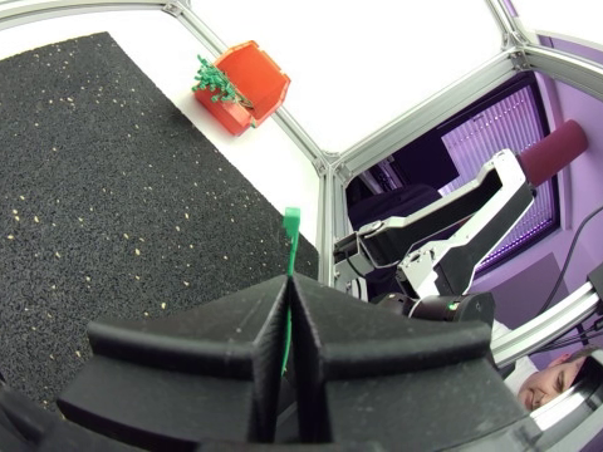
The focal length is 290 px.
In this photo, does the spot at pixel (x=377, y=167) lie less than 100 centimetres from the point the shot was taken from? nope
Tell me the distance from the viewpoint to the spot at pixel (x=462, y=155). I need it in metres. I'd estimate 2.426 metres.
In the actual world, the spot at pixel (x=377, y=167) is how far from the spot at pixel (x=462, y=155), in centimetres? The distance is about 134.4 centimetres.
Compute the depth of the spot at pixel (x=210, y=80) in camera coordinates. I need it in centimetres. 35.5 centimetres, roughly.
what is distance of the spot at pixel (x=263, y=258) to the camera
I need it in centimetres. Its depth is about 41.8 centimetres.
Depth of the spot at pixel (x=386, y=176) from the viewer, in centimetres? The depth is 184.6 centimetres.
